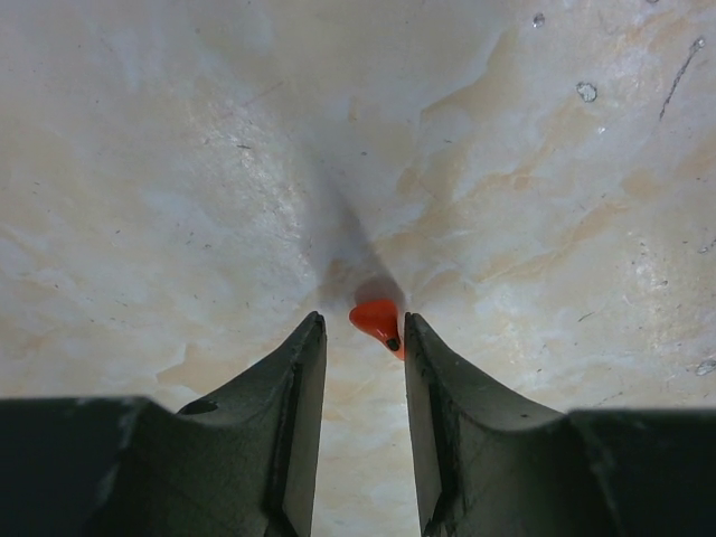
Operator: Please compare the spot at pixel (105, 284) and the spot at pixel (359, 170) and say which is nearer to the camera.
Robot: the spot at pixel (359, 170)
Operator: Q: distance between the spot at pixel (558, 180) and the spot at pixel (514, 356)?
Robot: 7.4 cm
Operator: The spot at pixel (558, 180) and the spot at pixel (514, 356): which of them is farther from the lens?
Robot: the spot at pixel (514, 356)
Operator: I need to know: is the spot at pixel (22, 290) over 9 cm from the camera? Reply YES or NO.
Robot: YES
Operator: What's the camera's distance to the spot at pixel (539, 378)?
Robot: 17.6 cm
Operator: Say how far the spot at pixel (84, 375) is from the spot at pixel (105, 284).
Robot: 5.8 cm
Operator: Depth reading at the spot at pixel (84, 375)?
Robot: 18.5 cm
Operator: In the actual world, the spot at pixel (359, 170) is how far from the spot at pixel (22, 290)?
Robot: 13.1 cm
